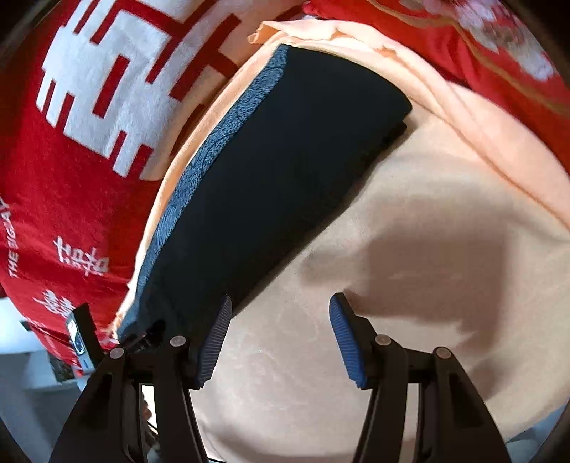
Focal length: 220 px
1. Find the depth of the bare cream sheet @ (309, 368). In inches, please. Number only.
5.4
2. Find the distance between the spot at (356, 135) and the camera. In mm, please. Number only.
116
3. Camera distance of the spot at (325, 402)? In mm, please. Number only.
130
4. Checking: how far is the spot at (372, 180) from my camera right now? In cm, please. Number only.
11.7
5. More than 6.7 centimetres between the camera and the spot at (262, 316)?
Yes.
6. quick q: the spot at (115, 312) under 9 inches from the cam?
No.
